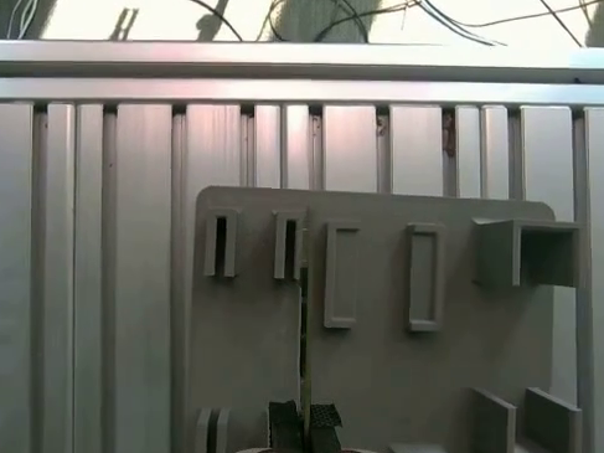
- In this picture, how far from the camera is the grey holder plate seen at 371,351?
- The depth is 10.9 in.
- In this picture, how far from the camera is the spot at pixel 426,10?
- The depth is 46.5 in.
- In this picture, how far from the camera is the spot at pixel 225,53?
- The depth is 11.3 in.
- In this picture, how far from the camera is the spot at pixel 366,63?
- The depth is 11.5 in.
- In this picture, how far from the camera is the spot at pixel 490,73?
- The depth is 11.9 in.
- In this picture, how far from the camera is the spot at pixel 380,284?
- The depth is 11.0 in.
